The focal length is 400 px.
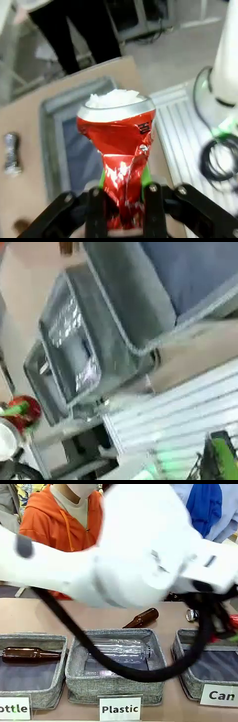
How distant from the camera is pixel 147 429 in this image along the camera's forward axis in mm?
1113

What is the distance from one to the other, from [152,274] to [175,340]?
0.448ft

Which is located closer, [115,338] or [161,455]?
[115,338]

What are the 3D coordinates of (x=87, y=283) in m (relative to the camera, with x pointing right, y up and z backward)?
(-0.053, 0.134, -0.678)

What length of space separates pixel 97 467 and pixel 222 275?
2.37 metres

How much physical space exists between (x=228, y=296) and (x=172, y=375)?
1.003ft

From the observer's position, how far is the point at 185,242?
1.743ft

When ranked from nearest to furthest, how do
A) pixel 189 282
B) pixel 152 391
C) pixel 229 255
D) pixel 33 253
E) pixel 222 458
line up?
pixel 222 458, pixel 229 255, pixel 189 282, pixel 152 391, pixel 33 253

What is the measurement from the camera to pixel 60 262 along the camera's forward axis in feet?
2.96

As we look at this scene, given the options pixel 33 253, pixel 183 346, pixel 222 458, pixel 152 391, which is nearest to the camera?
pixel 222 458

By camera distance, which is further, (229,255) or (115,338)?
(115,338)

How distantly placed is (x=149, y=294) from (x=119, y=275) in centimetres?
5.6

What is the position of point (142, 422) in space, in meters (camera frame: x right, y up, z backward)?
(0.068, -0.173, -1.121)

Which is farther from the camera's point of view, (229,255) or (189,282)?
(189,282)

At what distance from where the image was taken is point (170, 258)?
570 mm

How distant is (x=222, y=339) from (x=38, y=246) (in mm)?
603

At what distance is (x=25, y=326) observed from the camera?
4.183ft

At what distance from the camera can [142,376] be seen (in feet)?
2.42

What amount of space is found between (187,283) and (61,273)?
0.26m

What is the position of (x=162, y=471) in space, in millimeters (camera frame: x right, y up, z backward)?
(127, -316, -1112)

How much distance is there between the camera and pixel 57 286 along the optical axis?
0.76 metres

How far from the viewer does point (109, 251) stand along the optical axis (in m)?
0.63

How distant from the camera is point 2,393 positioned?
8.625 ft
